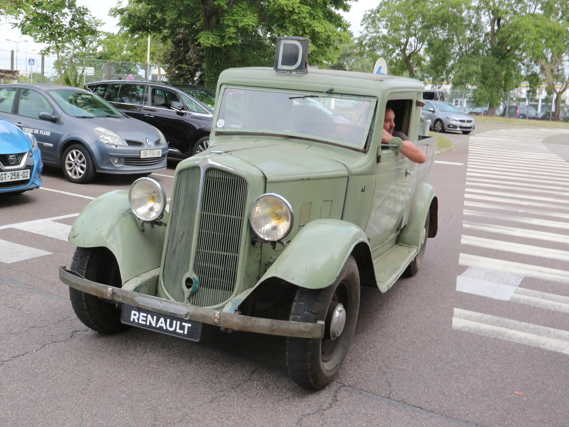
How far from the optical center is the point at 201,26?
20953 millimetres

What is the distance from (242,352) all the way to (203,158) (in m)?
1.41

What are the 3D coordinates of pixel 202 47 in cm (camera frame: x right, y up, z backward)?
(-304, 616, -2194)

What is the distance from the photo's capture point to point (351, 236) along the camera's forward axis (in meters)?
3.71

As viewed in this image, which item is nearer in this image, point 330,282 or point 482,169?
point 330,282

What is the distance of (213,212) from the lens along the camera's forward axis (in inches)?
147

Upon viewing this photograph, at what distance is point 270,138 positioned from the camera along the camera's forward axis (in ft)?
15.4

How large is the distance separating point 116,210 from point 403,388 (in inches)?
89.4

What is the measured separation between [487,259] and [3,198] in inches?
275

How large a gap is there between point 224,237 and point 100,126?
766cm

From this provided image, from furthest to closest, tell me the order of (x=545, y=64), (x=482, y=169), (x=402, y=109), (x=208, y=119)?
(x=545, y=64), (x=482, y=169), (x=208, y=119), (x=402, y=109)

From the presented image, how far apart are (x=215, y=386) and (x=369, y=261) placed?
4.41 feet

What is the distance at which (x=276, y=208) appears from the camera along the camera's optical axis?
359cm

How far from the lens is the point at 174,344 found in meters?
4.20

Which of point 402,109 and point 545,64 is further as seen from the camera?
point 545,64

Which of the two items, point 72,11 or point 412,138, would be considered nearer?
point 412,138

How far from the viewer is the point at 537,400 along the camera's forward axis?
371 centimetres

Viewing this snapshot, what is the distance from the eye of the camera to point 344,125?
4705mm

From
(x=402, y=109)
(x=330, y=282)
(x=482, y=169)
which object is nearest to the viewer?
(x=330, y=282)

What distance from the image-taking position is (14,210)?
815 centimetres

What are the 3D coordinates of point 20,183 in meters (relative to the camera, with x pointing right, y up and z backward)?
(-3.70, 0.42, -8.24)

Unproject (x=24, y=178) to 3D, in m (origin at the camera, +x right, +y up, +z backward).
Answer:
(-3.66, 0.49, -8.27)

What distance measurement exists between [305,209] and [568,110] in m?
55.7
